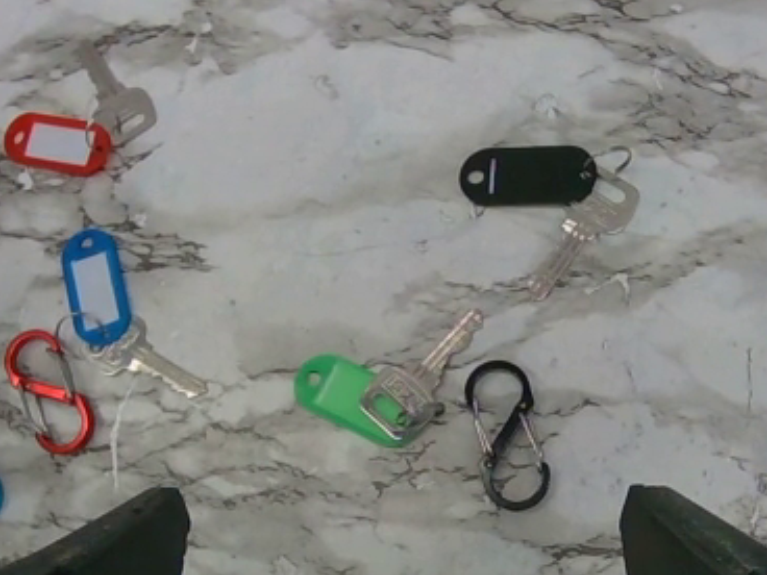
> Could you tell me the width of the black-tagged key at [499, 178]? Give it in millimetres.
21mm
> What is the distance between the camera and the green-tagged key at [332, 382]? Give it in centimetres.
29.0cm
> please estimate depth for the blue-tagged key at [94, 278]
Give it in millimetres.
312mm
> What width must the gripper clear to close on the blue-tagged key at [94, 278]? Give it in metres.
0.022m
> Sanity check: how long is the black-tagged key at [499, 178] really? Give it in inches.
1.9in
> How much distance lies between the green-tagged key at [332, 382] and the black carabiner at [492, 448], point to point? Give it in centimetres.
6.1cm
